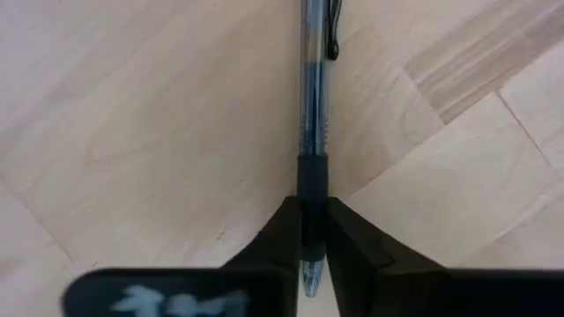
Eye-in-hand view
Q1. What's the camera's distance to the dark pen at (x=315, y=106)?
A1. Around 9.7 cm.

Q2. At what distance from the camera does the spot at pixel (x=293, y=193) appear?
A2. I'd estimate 10.4 cm.

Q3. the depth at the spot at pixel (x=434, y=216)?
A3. I'd estimate 10.1 cm.

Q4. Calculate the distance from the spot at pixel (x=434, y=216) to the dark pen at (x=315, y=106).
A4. Straight line: 5.8 cm.

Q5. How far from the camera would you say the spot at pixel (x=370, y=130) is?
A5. I'd estimate 9.9 cm.

